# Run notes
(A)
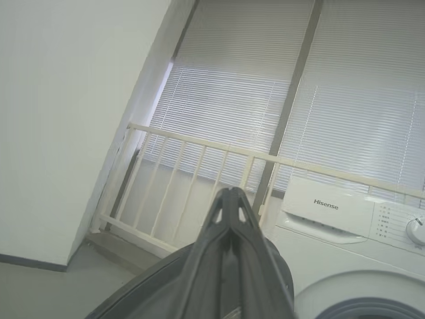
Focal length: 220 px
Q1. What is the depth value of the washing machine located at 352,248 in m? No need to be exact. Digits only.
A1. 0.41

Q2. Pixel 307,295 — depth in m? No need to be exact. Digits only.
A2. 0.43

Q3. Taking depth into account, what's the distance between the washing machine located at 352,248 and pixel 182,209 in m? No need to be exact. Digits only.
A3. 1.13

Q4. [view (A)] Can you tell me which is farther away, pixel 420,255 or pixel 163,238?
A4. pixel 163,238

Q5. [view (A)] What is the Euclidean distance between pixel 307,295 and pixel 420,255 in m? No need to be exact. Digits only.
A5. 0.23

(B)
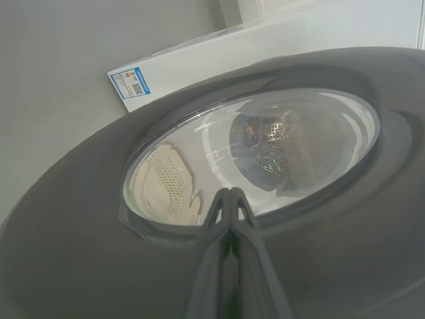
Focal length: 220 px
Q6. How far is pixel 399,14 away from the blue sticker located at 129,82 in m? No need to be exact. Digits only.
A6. 0.60

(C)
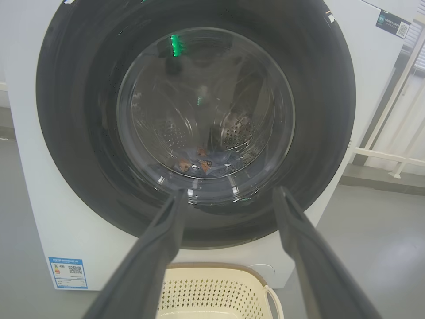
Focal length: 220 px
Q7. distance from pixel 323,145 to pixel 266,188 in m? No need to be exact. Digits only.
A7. 0.13

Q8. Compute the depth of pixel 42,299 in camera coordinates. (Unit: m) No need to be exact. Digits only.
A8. 0.51

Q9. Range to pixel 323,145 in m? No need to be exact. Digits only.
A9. 0.34

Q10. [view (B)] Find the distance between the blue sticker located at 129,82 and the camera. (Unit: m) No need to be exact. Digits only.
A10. 0.59

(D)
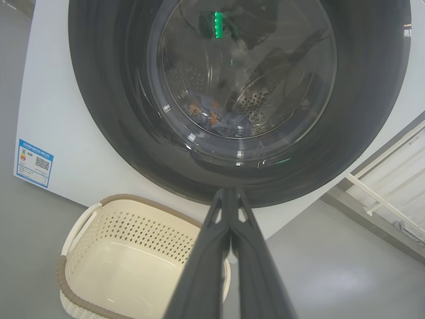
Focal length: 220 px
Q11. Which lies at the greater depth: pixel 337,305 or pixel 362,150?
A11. pixel 337,305

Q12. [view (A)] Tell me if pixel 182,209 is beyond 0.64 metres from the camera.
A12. Yes.

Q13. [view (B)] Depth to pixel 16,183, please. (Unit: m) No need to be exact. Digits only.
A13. 0.45

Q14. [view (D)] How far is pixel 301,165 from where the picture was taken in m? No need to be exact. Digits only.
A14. 0.37

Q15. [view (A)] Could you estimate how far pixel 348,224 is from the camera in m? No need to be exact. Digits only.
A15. 0.42

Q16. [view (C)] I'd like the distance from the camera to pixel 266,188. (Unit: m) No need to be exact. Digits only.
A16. 0.41

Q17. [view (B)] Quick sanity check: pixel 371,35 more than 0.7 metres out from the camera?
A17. No.

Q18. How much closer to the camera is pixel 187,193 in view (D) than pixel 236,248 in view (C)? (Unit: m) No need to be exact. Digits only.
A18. 0.08

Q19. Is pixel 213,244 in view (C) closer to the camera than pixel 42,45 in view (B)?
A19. Yes.

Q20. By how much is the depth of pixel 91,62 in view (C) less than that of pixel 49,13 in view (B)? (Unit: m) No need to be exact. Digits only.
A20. 0.22

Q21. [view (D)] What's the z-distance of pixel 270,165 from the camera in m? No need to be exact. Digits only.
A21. 0.39

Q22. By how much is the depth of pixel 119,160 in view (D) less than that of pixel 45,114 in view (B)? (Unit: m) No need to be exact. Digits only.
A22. 0.07

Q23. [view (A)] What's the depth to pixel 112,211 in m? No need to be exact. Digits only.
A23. 1.69

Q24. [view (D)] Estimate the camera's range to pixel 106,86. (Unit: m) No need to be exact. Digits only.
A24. 0.33

